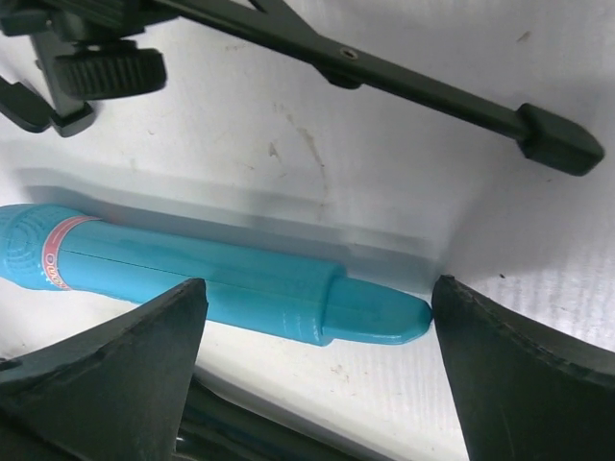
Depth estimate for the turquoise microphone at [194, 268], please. about 165 millimetres
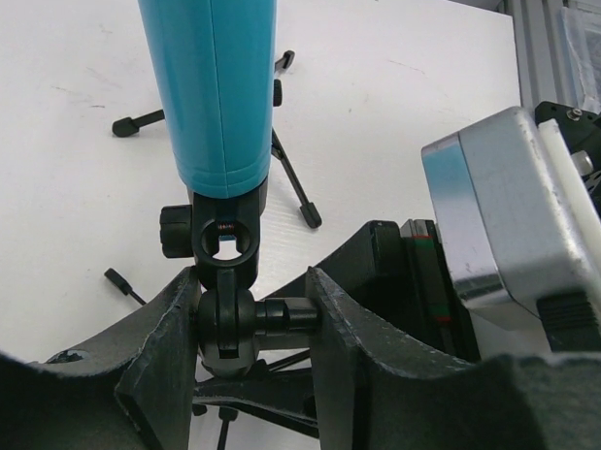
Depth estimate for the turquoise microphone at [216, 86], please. about 104 millimetres
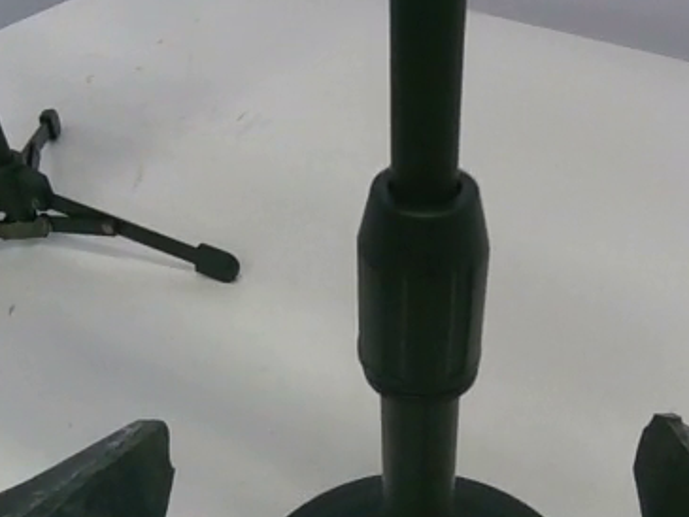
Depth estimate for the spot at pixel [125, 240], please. about 448 millimetres
